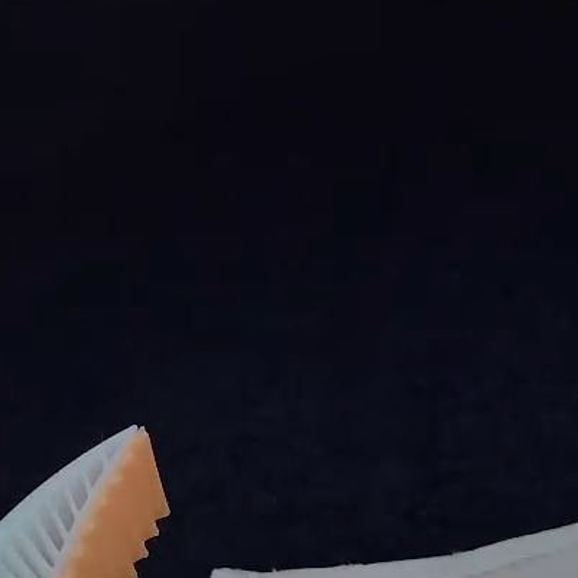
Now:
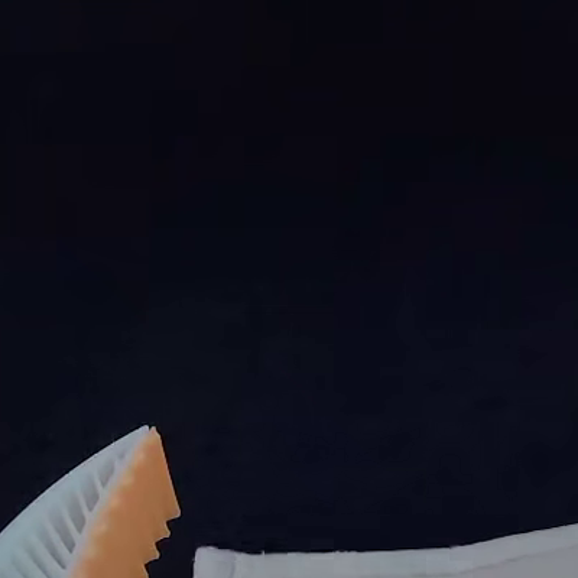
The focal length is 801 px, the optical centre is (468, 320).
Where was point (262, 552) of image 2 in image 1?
[273, 570]
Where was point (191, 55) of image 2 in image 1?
[184, 86]
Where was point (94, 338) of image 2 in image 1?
[105, 372]
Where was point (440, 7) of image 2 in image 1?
[428, 16]
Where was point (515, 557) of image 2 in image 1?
[521, 559]
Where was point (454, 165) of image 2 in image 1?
[447, 174]
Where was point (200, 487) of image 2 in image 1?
[212, 509]
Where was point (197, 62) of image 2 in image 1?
[190, 92]
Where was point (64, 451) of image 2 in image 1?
hidden
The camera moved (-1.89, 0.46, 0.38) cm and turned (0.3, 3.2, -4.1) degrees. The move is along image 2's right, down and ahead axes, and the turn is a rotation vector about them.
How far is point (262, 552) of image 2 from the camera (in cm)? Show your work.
In image 1: (273, 570)
Lens distortion: too large to triangulate
Depth by eye: about 25.4 cm
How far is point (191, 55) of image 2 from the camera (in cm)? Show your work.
In image 1: (184, 86)
Lens distortion: too large to triangulate
Depth by eye: about 38.2 cm
